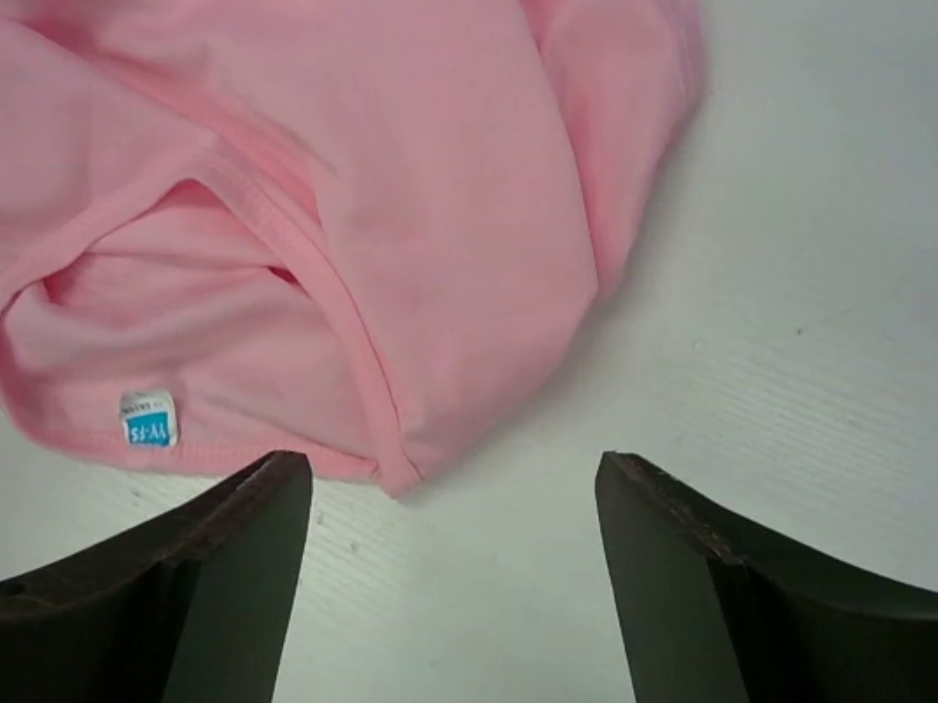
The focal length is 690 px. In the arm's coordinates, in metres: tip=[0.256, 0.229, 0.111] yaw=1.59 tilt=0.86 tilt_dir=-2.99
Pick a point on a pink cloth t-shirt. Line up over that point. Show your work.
Pink cloth t-shirt: at (322, 198)
Where the gripper would land: (495, 430)
Error right in the image ≈ -0.060 m
Error up in the image ≈ 0.081 m
Image right, in the arm's axes = (cos(yaw), sin(yaw)) = (cos(1.59), sin(1.59)) = (-0.019, 1.000)
Image up, in the arm's axes = (-sin(yaw), cos(yaw)) = (-1.000, -0.019)
Move = error right · image right + error up · image up = -0.060 · (-0.019, 1.000) + 0.081 · (-1.000, -0.019) = (-0.080, -0.062) m
Goal = tip + move = (0.256, 0.229) + (-0.080, -0.062) = (0.176, 0.167) m
Length of the move = √((-0.080)² + (-0.062)²) = 0.101 m
Lined up to begin with (within 0.02 m)? 0.101 ≥ 0.02, so no
